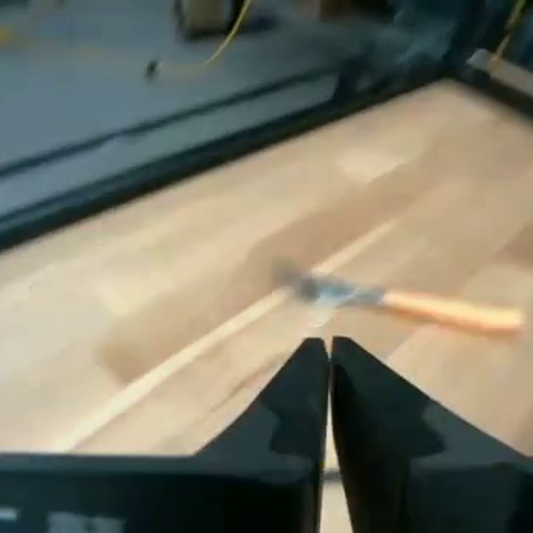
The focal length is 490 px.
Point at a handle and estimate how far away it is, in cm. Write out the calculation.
Location: (489, 319)
Endpoints: (381, 301), (522, 324)
Size in the image = sqrt((522 - 381)**2 + (324 - 301)**2) = 143 px
True size ~ 11.2 cm
Distance from the camera = focal length * true size / size in the image = 490 * 11.2 / 143 = 38.4 cm
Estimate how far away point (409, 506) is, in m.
0.056
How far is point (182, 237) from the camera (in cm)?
39.6
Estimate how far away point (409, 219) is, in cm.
47.4
